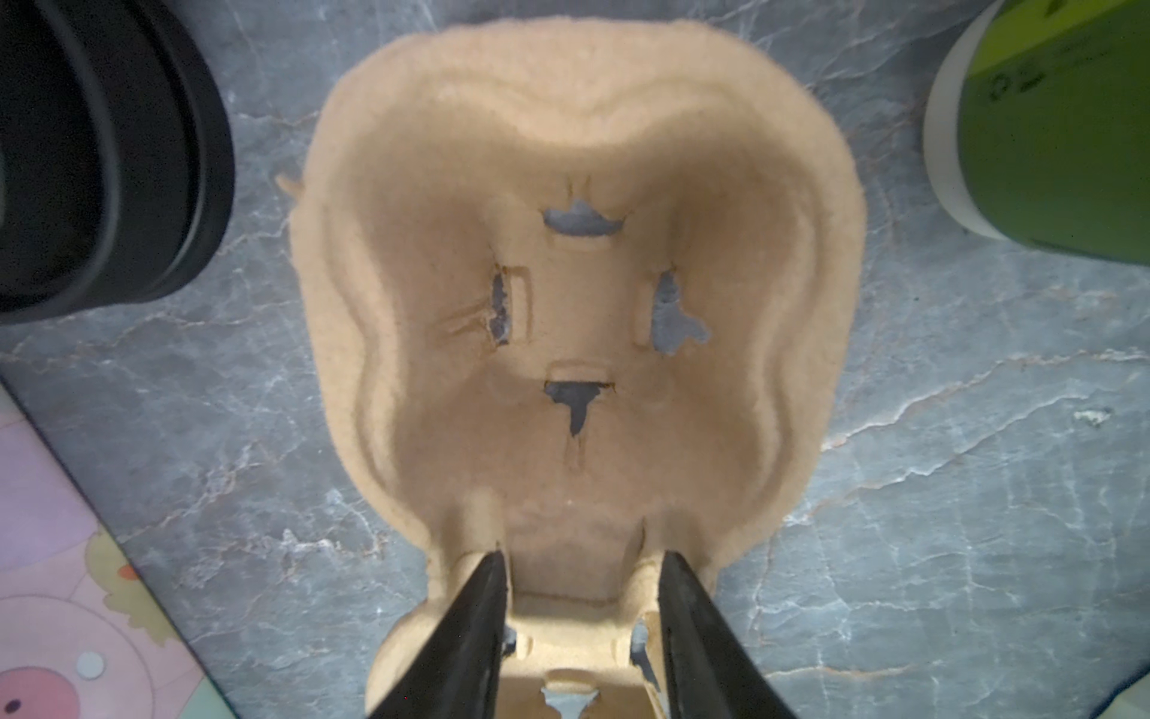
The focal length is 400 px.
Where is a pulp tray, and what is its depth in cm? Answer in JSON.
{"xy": [578, 124], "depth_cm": 7.0}
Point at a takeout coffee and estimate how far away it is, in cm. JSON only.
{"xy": [105, 156], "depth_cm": 8.8}
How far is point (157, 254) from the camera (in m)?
0.106
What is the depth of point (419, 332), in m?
0.089
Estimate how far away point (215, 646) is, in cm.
16.0
